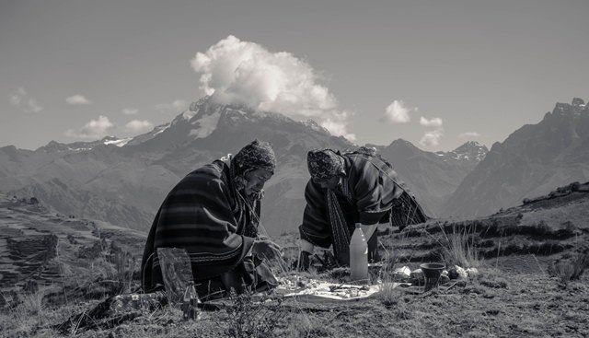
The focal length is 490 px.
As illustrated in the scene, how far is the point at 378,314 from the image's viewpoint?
3.99 metres

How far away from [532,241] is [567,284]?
10.1 meters

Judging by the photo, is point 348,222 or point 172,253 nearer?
point 172,253

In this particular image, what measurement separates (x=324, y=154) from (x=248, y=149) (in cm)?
139

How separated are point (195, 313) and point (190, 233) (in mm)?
982

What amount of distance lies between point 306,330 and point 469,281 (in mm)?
2445

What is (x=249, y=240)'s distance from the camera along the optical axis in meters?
5.00

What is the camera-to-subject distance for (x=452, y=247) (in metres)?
6.65

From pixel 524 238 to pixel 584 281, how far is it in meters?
10.3

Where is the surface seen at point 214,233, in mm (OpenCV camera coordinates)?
(-780, 631, 4785)

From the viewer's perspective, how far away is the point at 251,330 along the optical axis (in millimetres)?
3314

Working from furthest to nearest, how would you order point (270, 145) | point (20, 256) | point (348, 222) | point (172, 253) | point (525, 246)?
point (20, 256) > point (525, 246) > point (348, 222) > point (270, 145) > point (172, 253)

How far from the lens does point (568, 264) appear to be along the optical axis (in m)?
5.87

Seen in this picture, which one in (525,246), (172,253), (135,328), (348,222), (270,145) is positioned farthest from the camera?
(525,246)

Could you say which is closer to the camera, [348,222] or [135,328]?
[135,328]

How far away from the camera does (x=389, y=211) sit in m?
7.49

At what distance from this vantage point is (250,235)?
564cm

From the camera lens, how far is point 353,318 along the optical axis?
3.95m

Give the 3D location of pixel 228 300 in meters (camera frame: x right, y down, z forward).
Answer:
(-0.63, 1.26, 4.67)

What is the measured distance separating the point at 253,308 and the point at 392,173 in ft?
14.8

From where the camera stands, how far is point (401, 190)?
24.7ft

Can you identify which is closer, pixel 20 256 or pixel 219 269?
pixel 219 269

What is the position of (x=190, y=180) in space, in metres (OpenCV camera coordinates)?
(-1.05, 0.12, 4.97)
